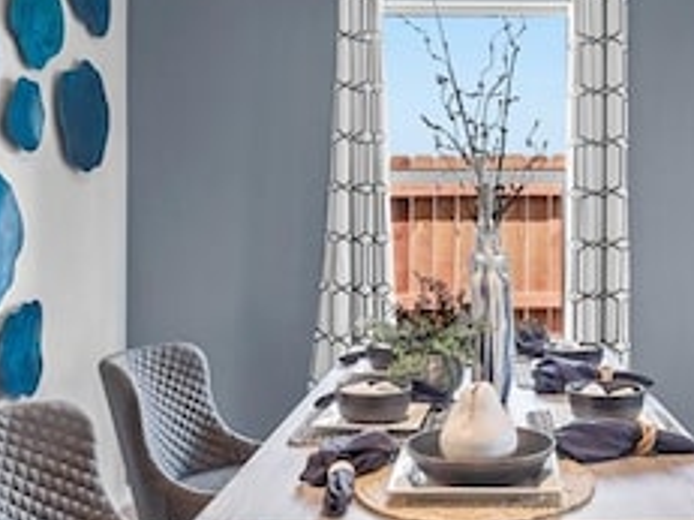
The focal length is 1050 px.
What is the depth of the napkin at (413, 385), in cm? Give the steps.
Opposite edges: (322, 395), (452, 394)
Real span ≈ 29.6 cm
Apparent span = √((452 - 322)² + (395 - 394)²) = 130 px
Depth = focal length · real span / apparent span = 1050 · 29.6 / 130 = 239.1 cm
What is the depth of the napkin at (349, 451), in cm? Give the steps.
Opposite edges: (300, 474), (400, 449)
Real span ≈ 18.2 cm
Apparent span = √((400 - 300)² + (474 - 449)²) = 103 px
Depth = focal length · real span / apparent span = 1050 · 18.2 / 103 = 185.5 cm
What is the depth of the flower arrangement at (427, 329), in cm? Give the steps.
Opposite edges: (440, 282), (392, 378)
Real span ≈ 24.5 cm
Apparent span = √((440 - 392)² + (378 - 282)²) = 107 px
Depth = focal length · real span / apparent span = 1050 · 24.5 / 107 = 240.4 cm
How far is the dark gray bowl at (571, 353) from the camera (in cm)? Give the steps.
Opposite edges: (545, 347), (604, 356)
Real span ≈ 17.1 cm
Apparent span = √((604 - 545)² + (356 - 347)²) = 60 px
Depth = focal length · real span / apparent span = 1050 · 17.1 / 60 = 299.2 cm
